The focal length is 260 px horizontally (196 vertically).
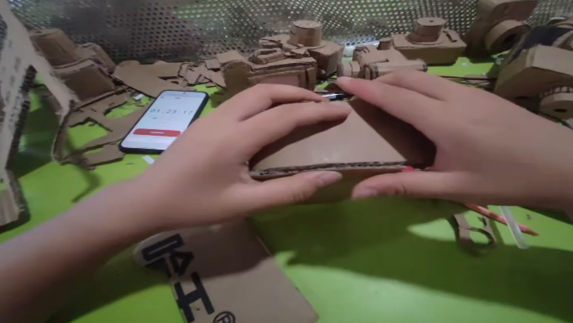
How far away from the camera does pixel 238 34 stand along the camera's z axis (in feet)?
1.829

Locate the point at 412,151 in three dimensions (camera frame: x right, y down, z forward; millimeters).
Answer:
(72, -8, 144)

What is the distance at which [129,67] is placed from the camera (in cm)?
48.2

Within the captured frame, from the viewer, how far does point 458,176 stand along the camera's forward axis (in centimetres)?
12.5

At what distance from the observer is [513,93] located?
364mm

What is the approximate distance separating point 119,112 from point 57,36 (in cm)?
16.2

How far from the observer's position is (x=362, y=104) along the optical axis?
0.151 metres

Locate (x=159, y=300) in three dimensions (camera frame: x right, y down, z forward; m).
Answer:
(-0.103, 0.149, 0.221)

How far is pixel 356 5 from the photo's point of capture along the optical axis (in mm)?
647

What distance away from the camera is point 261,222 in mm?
271

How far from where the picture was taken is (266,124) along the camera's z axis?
0.414ft

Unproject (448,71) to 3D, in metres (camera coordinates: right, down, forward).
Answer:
(0.310, -0.230, 0.468)

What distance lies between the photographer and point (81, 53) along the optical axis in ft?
1.358
